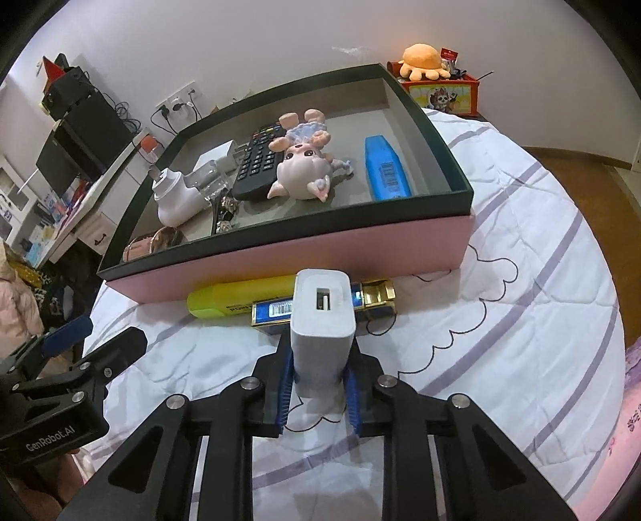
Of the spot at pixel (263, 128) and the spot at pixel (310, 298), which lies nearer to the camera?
Looks like the spot at pixel (310, 298).
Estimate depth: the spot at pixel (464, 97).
It's 61.0 centimeters away.
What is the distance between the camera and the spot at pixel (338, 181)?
Estimated at 18.8 centimeters.
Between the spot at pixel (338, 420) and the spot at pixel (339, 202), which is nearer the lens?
It looks like the spot at pixel (338, 420) is nearer.
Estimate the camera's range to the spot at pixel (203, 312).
15.7 centimeters, roughly.
